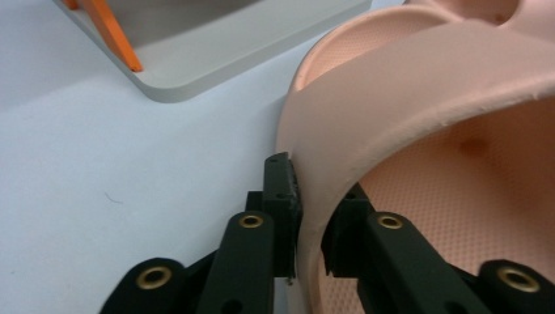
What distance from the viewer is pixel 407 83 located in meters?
0.076

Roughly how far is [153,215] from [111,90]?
0.337 feet

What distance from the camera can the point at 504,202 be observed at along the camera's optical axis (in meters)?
0.158

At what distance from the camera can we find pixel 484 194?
0.163 meters

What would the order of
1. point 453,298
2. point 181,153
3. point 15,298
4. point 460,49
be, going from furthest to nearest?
point 181,153
point 15,298
point 460,49
point 453,298

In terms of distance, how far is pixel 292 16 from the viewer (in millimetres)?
247

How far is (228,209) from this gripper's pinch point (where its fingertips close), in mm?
47

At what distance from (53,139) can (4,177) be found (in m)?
0.029

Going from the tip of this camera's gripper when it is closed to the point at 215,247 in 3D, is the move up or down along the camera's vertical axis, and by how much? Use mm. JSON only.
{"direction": "down", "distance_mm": 34}

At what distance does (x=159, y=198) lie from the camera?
14.2 centimetres

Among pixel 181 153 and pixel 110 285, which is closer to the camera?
pixel 110 285

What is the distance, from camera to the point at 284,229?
78 mm

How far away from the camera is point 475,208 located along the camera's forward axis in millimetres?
157

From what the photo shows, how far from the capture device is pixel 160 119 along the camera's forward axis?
17.5 cm

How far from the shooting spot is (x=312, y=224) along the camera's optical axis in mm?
78

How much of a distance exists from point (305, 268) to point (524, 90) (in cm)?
6.8

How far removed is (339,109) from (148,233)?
10.3 centimetres

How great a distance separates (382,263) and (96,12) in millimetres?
204

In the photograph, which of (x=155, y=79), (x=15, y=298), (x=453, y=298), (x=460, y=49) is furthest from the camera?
(x=155, y=79)

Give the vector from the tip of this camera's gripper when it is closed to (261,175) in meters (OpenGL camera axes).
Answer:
(-0.018, -0.003, -0.040)

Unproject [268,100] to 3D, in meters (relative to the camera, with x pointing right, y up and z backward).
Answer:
(-0.006, 0.038, -0.190)

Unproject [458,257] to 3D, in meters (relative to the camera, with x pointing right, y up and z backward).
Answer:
(0.082, -0.045, -0.127)

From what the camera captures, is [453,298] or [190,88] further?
[190,88]

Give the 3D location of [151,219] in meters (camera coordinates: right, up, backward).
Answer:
(-0.060, -0.030, -0.135)

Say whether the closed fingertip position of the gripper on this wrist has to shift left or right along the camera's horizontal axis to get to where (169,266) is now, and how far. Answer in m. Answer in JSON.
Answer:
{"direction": "left", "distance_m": 0.032}

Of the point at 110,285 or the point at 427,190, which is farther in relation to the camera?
the point at 427,190

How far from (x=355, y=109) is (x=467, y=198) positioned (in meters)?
0.125
